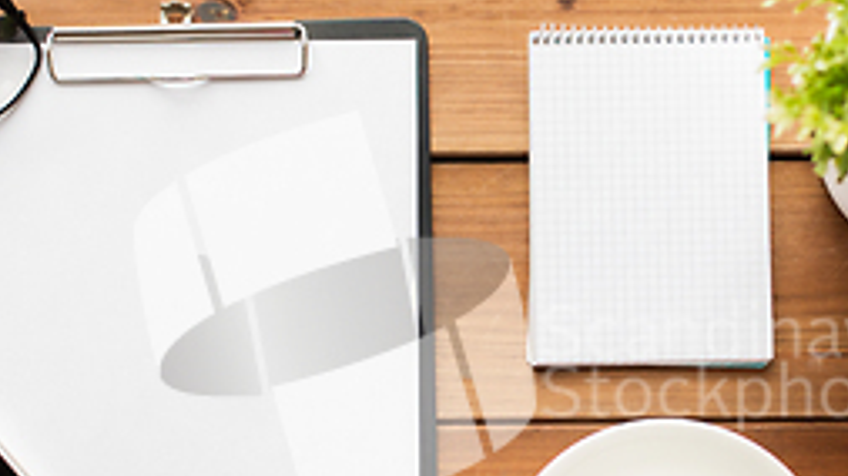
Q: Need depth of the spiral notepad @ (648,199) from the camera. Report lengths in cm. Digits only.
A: 60.2
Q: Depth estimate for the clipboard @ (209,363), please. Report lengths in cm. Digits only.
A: 60.1
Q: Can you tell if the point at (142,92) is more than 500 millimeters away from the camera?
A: yes
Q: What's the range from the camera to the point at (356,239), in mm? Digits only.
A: 604
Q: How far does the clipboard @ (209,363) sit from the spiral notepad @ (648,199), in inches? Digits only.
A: 8.2
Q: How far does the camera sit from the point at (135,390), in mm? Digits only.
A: 601
